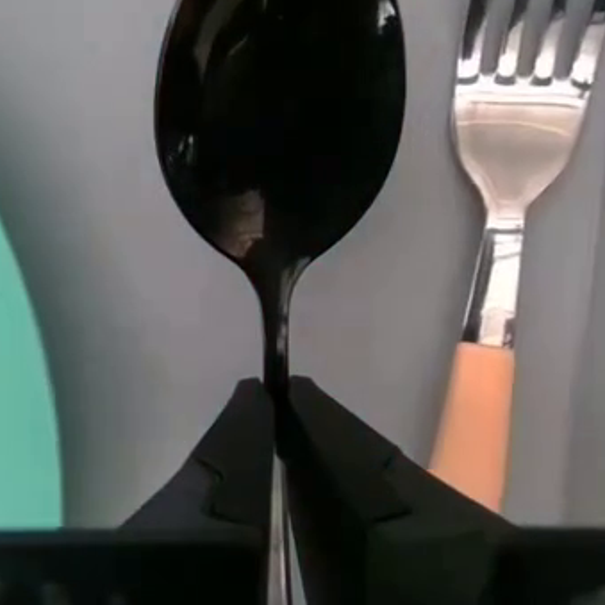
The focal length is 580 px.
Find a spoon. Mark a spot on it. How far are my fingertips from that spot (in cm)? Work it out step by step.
Where the fingertips would meet: at (280, 404), depth ≈ 10.9 cm
Spoon: at (281, 91), depth ≈ 9.0 cm
Ahead = object depth - fingertip depth = 9.0 - 10.9 = -1.9 cm
Right of the fingertips ≈ -0.2 cm
Down from the fingertips ≈ -5.2 cm
Straight-line distance = √(ahead² + right² + down²) = √((-1.9)² + (-0.2)² + (-5.2)²) = 5.5 cm
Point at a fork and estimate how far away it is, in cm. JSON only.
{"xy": [522, 97], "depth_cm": 10.4}
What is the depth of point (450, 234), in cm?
11.1
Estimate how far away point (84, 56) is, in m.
0.12
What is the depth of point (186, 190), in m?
0.10
